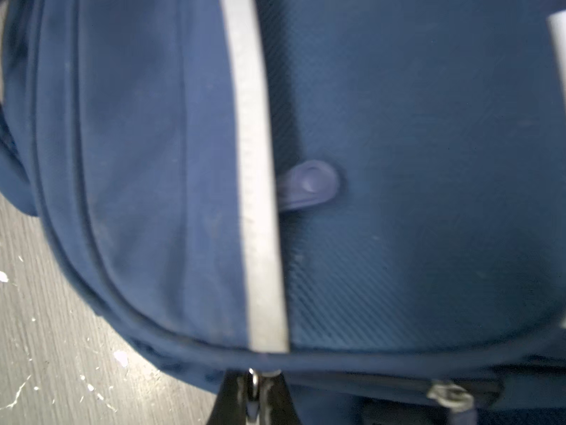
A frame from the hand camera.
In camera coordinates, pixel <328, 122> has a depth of 62 mm.
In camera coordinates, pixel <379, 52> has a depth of 66 mm.
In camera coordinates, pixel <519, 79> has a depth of 72 mm.
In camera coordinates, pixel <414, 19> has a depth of 68 mm.
